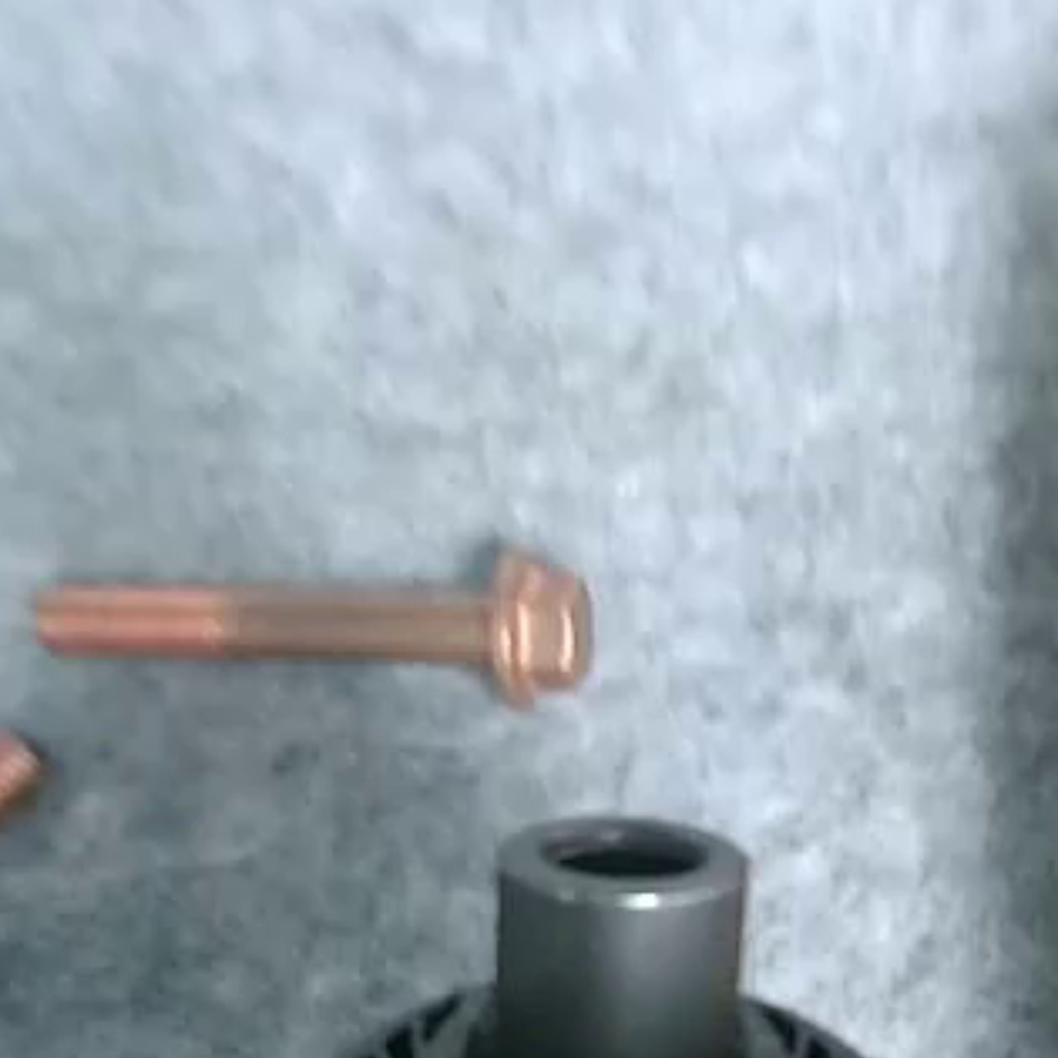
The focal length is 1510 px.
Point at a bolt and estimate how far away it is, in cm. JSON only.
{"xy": [525, 633], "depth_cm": 18.8}
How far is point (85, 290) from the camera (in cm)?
21.9
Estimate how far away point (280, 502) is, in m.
0.21
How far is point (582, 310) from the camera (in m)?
0.21
